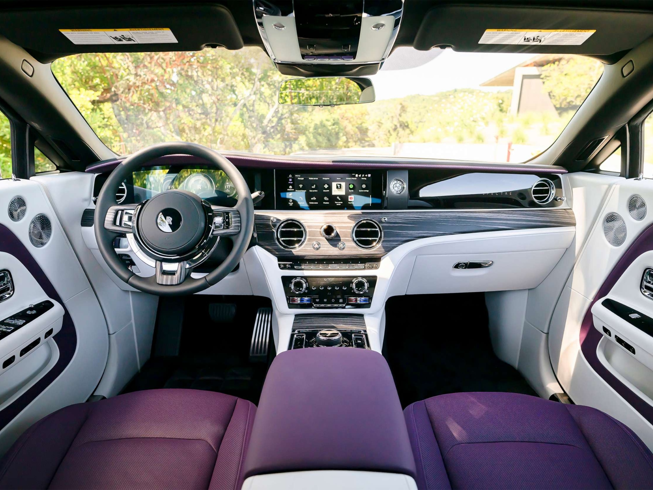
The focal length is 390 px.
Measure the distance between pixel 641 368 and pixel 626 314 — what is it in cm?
20

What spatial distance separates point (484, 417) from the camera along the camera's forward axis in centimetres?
120

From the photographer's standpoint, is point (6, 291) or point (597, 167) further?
point (597, 167)

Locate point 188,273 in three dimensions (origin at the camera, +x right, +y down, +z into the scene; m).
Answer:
(-0.50, 0.10, 1.44)

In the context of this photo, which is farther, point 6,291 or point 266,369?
point 266,369

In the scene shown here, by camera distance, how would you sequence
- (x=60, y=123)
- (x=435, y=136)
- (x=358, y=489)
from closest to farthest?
(x=358, y=489) < (x=60, y=123) < (x=435, y=136)

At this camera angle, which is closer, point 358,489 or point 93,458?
point 358,489

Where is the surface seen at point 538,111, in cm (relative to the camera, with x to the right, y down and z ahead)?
(231, -146, 429)

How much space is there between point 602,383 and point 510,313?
2.64 ft

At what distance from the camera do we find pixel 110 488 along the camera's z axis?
93cm

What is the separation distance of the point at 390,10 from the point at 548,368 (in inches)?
73.7

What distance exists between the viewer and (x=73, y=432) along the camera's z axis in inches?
44.3

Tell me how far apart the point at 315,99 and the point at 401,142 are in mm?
1936

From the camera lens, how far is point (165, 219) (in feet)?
4.60

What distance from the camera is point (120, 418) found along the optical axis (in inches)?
46.0

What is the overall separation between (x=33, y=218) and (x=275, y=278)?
3.38 feet

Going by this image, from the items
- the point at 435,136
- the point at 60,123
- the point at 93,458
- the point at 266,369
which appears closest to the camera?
the point at 93,458

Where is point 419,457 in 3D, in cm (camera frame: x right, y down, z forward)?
(25, 58, 108)

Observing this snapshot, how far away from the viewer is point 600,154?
1971 mm

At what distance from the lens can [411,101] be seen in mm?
4203

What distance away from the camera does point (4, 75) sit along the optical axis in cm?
154

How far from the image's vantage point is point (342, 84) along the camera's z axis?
184 centimetres

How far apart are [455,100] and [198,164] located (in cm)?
411
